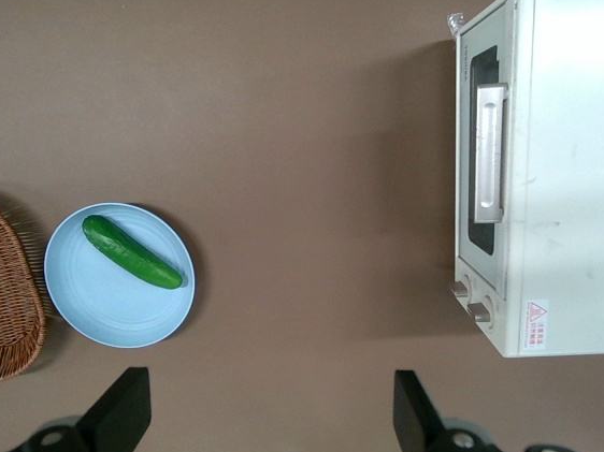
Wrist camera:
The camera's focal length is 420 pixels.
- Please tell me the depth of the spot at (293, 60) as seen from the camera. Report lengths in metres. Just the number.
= 0.565
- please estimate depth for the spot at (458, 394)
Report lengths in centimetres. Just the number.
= 66.1
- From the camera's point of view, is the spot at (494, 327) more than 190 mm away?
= yes
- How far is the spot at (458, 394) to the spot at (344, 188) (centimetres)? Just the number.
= 38.4
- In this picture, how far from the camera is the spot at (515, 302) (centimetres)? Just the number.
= 40.8
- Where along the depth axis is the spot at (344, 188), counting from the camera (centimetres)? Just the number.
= 59.9
